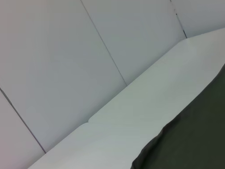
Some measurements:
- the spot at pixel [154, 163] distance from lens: 0.470 metres
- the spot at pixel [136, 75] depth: 1.070 metres
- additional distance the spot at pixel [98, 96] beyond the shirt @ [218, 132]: 0.499 metres
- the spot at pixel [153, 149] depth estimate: 0.513 metres
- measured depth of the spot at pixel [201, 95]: 0.616 metres
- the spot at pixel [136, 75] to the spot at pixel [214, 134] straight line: 0.623 metres
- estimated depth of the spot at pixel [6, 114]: 0.775 metres
